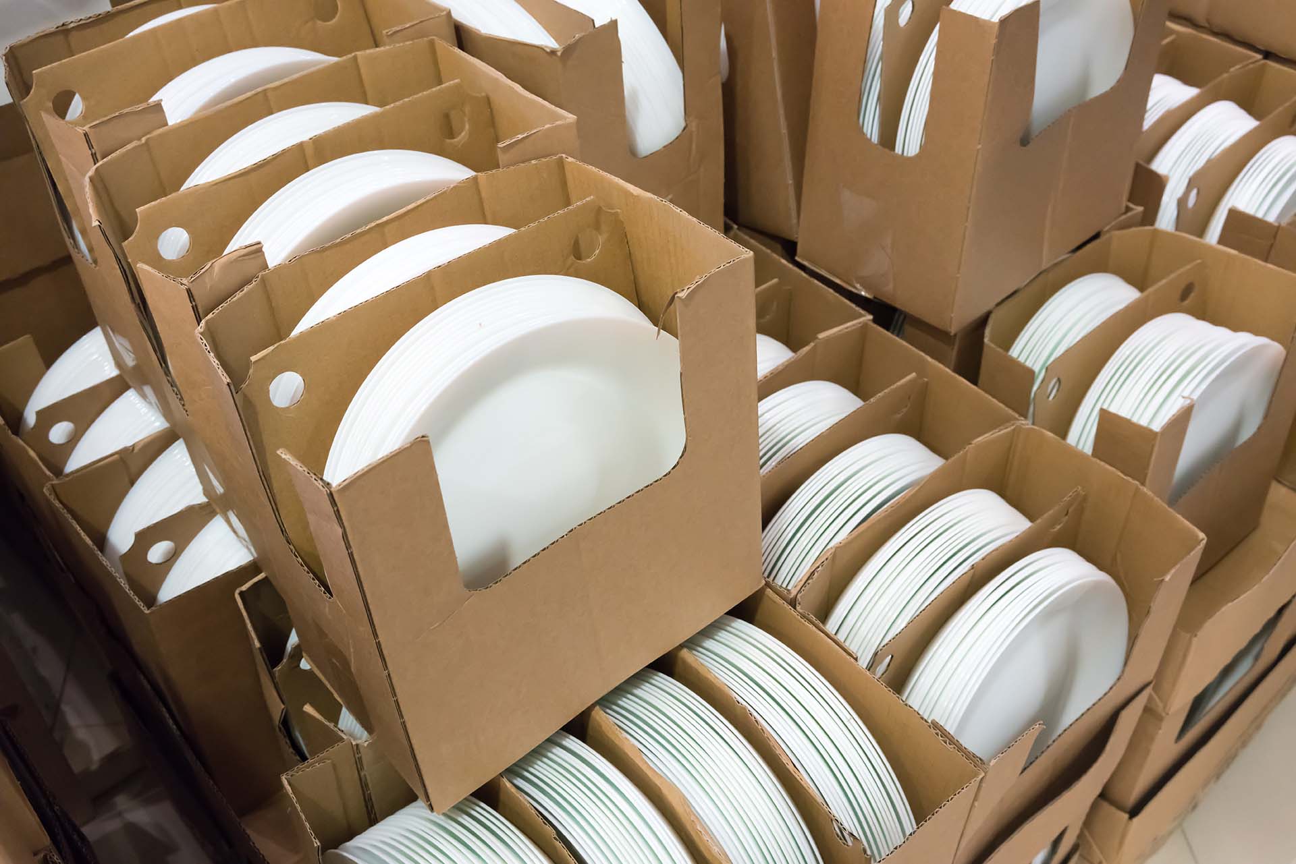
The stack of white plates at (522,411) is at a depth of 1082 mm.
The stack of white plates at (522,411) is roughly 235 mm across.
